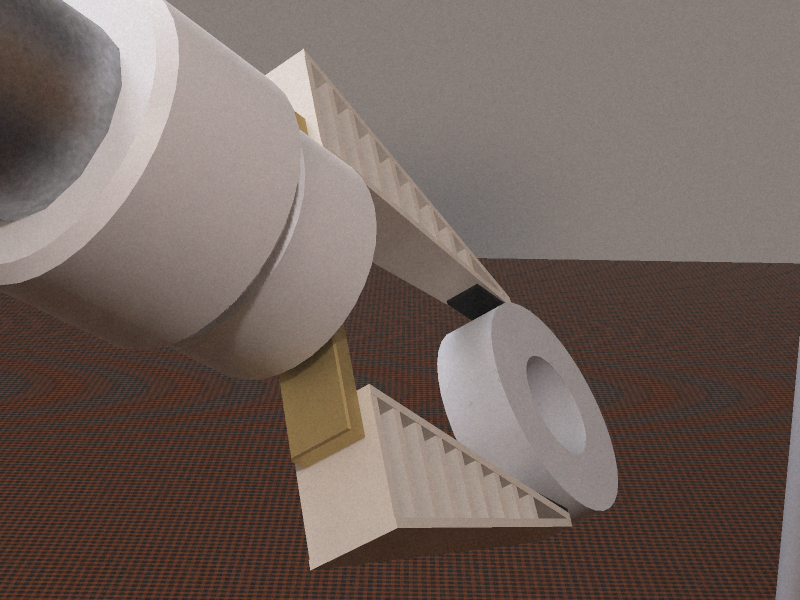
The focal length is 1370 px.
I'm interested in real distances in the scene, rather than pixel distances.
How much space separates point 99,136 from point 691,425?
2.65 metres

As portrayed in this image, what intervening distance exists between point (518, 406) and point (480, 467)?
0.04m

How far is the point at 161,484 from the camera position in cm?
247.0

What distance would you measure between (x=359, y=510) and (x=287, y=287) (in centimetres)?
5.1

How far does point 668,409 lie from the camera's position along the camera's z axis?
2.91 meters

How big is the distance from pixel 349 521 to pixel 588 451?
131 mm

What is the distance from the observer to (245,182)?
270 mm

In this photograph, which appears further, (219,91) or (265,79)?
(265,79)

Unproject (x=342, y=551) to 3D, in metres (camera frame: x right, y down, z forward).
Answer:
(-0.012, 0.054, 0.295)

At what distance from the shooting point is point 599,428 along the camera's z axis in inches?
16.79

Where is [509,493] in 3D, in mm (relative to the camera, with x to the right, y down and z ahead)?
(28, 50, 356)

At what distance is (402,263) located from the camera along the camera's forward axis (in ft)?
1.29

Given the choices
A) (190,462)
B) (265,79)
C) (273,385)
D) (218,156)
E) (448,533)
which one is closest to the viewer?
(218,156)

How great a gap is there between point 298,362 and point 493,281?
0.408ft

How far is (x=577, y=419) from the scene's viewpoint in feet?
1.37

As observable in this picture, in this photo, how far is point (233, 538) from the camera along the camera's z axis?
225.3 cm

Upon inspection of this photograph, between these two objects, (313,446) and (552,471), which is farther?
(552,471)

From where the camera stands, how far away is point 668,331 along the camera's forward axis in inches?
137.43

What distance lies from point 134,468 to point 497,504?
2.27 m

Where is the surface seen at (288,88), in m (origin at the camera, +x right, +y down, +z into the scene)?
(-0.030, -0.056, 0.366)

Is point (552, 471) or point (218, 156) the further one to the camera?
point (552, 471)

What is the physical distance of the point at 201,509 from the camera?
236.5 cm

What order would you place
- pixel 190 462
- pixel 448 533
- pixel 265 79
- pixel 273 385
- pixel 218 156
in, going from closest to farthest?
pixel 218 156
pixel 265 79
pixel 448 533
pixel 190 462
pixel 273 385
